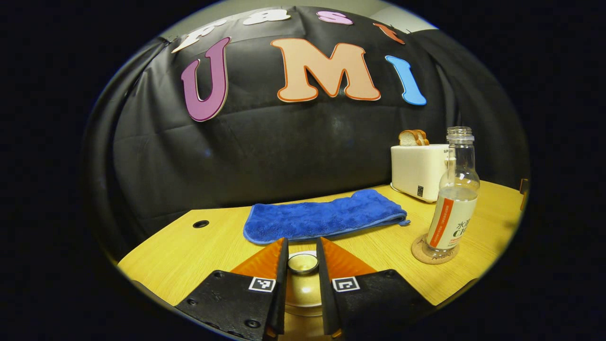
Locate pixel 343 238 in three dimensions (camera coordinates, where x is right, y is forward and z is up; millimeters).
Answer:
(75, 249, -137)

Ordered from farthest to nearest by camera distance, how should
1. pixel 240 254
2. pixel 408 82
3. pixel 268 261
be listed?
pixel 408 82, pixel 240 254, pixel 268 261

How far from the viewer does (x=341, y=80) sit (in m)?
0.380

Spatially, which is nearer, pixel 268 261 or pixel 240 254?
pixel 268 261

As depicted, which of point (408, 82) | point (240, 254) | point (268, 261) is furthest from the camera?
point (408, 82)

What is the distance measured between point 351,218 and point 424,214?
7.35 inches

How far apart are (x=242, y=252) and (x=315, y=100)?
471 mm

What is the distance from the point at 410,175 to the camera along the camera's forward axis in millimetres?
352

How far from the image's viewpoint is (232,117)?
401 mm

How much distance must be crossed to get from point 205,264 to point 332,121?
51.0cm

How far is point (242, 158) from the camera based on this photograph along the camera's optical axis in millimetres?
446

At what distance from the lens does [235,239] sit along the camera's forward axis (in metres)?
0.281

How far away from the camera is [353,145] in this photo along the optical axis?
1.478 ft

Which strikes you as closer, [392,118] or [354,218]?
[354,218]

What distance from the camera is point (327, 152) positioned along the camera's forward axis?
457mm

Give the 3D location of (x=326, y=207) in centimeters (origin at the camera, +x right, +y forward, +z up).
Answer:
(5.5, 34.3, -9.0)

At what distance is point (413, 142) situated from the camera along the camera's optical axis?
33.2 centimetres

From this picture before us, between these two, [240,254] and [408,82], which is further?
[408,82]

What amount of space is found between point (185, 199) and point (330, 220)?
53.6 cm

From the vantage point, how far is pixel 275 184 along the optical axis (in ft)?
1.575

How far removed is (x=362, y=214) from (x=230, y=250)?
27.0cm

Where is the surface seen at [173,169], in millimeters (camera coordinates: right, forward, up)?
(-480, 410, 16)

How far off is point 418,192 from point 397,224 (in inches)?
5.67
